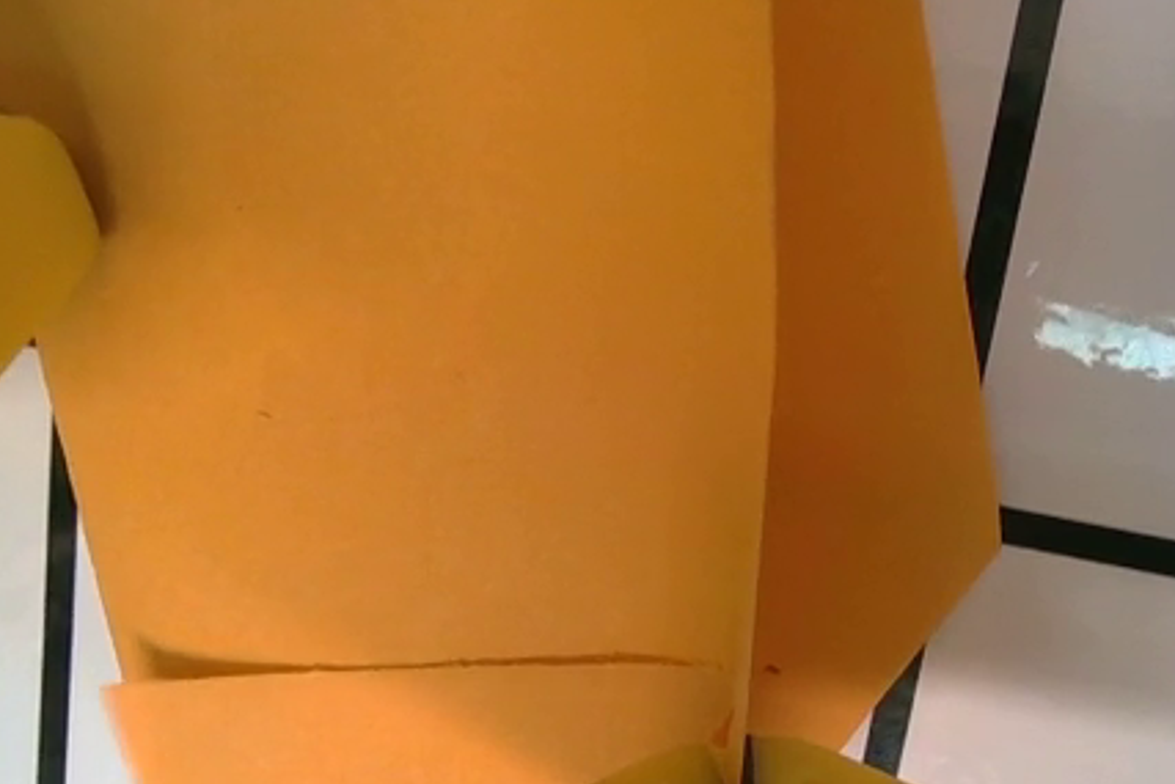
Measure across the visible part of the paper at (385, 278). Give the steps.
Actual span: about 10.0 cm
Opposite edges: (51, 375), (934, 121)
Apparent span = sqrt((934 - 51)^2 + (375 - 121)^2) = 919 px
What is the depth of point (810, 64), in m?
0.103
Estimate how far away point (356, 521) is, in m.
0.116
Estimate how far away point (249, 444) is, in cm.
11.7
